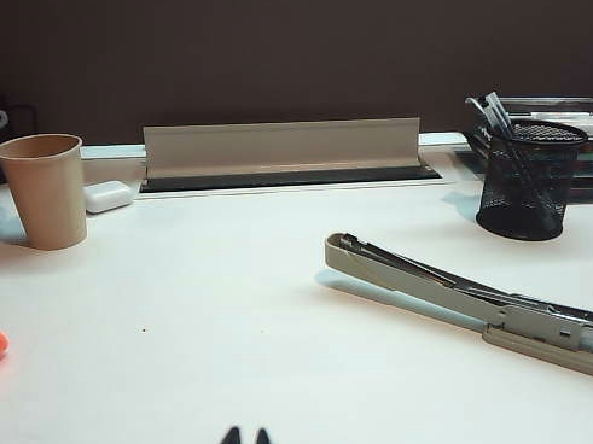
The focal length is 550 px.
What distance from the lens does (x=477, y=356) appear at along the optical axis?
14.90 inches

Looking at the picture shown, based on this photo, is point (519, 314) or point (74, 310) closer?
point (519, 314)

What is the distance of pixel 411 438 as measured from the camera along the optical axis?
313mm

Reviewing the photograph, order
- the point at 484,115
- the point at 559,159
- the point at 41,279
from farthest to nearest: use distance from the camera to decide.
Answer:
the point at 484,115 > the point at 559,159 > the point at 41,279

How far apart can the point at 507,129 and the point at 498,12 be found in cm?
27.9

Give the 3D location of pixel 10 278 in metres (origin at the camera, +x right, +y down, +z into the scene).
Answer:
(-0.248, 0.049, 0.478)

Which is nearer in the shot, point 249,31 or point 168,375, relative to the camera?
point 168,375

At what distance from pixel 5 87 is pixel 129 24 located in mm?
181

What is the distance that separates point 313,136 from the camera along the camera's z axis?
73.1 cm

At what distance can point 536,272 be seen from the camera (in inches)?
18.90

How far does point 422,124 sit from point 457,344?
18.47 inches

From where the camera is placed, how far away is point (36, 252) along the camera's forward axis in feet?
1.707

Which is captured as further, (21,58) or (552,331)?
(21,58)

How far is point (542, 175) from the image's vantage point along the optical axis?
51.4cm

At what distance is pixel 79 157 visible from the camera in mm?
519

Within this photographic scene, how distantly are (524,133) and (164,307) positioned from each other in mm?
389

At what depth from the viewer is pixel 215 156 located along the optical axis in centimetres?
72.6

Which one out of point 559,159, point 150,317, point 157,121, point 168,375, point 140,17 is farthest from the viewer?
point 157,121

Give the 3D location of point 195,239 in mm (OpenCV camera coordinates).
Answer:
(-100, 17, 542)

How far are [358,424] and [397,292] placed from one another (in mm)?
151

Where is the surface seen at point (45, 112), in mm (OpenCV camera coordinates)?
(-329, -143, 726)

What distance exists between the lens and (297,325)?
41.1 centimetres

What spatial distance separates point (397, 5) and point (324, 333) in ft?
1.611
